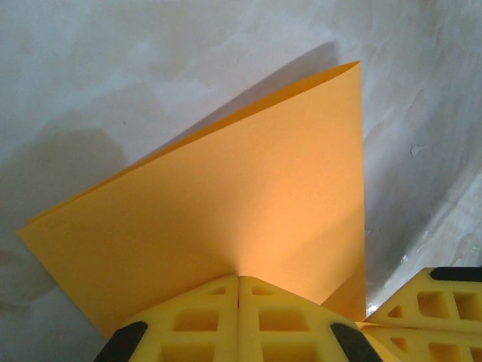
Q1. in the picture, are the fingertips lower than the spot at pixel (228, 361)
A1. No.

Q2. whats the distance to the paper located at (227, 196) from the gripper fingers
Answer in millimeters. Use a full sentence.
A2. Measured from the fingertips, the paper located at (227, 196) is 34mm away.

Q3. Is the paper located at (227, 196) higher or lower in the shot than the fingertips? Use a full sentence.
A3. The paper located at (227, 196) is higher in the shot.

